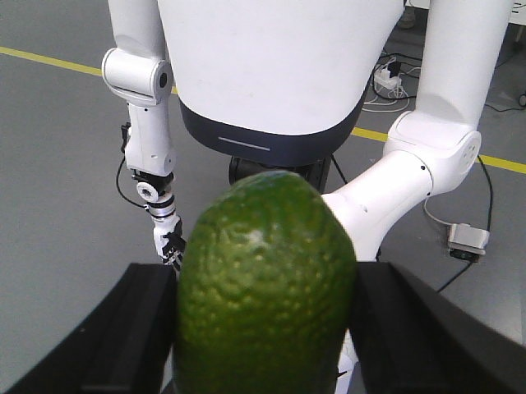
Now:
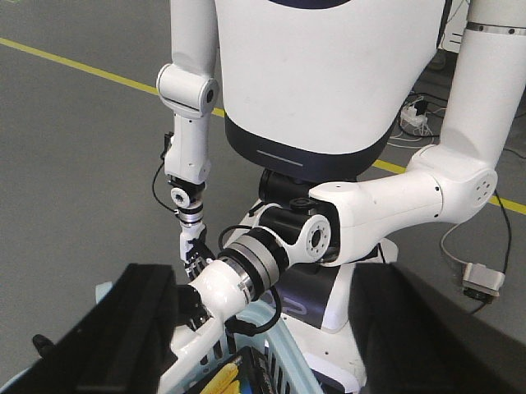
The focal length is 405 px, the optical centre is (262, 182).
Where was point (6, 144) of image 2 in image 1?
out of view
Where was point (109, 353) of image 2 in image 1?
on the gripper
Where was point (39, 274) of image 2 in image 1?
[13, 283]
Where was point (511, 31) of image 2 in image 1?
out of view
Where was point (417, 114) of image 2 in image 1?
[391, 76]
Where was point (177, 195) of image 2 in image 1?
[143, 190]
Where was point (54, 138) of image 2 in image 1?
[15, 137]
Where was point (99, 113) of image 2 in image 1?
[59, 106]
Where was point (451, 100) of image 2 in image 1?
[426, 62]
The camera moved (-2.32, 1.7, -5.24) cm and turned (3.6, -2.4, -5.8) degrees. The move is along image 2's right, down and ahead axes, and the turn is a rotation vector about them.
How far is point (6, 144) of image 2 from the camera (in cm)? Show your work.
Same point in image 1: out of view, so can't triangulate
Estimated depth ≈ 190.2 cm
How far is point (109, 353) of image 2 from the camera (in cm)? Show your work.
Same point in image 1: it moves with the camera, so can't triangulate
Estimated depth ≈ 8.2 cm
